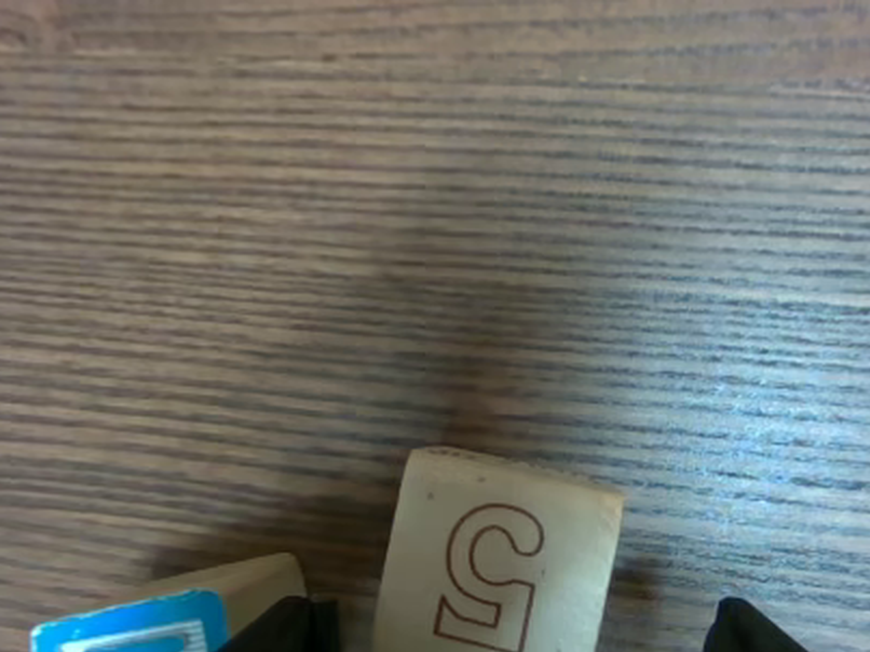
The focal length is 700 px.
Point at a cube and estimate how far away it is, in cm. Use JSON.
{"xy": [506, 527], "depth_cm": 9.1}
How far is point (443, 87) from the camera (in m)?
0.131
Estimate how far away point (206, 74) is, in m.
0.136
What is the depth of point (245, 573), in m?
0.111
